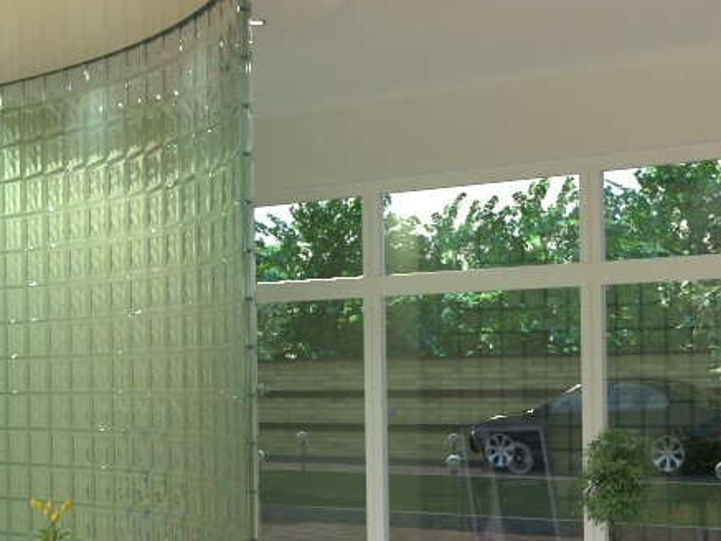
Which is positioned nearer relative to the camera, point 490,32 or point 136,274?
point 136,274

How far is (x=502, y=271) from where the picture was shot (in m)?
9.47

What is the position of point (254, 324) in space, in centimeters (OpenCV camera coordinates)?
(-44, 22, 605)

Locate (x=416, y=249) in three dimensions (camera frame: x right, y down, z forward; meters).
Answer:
(0.37, -0.13, 9.88)

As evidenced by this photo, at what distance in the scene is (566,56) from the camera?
28.5 ft

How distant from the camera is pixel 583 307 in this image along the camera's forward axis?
9136mm

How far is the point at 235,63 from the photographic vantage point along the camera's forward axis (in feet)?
20.3

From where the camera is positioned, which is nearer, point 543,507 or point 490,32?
point 490,32

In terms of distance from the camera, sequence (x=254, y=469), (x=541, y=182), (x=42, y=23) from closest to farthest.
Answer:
(x=254, y=469)
(x=42, y=23)
(x=541, y=182)

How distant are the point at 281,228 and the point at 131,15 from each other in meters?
3.87

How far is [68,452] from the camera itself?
783cm

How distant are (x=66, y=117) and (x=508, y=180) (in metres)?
3.00

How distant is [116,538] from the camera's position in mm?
7482

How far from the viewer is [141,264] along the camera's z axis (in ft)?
24.1

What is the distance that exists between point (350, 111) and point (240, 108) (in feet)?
13.2

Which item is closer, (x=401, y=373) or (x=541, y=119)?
(x=541, y=119)

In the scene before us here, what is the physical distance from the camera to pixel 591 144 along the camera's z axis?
9.04 metres

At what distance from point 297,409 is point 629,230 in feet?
9.16

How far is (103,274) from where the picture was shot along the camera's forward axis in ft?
25.0

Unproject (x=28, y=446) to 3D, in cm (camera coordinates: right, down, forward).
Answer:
(-185, 98, 807)

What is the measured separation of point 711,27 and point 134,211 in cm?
323

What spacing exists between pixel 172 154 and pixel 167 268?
1.80 ft

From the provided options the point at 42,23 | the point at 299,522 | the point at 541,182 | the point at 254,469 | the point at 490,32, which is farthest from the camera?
the point at 299,522
